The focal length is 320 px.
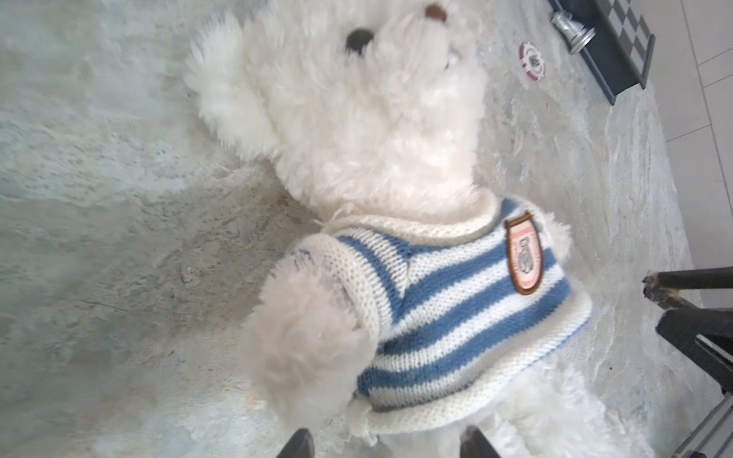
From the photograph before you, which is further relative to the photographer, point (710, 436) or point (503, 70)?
point (710, 436)

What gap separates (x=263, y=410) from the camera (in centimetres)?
16.4

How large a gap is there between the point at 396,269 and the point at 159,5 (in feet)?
0.61

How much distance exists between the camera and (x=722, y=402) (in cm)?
44.3

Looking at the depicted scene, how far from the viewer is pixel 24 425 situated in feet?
0.42

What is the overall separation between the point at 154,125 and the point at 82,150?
3.2 cm

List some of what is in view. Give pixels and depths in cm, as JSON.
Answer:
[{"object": "blue-and-white striped shirt", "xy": [454, 293], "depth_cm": 13.0}, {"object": "poker chip", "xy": [533, 61], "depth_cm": 36.2}]

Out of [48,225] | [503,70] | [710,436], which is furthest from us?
[710,436]

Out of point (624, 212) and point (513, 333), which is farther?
point (624, 212)

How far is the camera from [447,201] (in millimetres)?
148

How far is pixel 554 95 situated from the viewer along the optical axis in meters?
0.38

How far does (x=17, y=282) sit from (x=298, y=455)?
0.464 feet

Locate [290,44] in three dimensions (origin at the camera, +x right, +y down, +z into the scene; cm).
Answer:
(-3.1, -7.1, 14.3)

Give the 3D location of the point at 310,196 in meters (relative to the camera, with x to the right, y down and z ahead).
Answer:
(-0.026, -0.013, 0.154)

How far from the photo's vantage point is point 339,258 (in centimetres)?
11.7

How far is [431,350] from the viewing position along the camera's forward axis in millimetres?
125

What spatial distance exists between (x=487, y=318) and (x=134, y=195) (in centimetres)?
17.4

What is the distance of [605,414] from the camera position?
16.1 centimetres
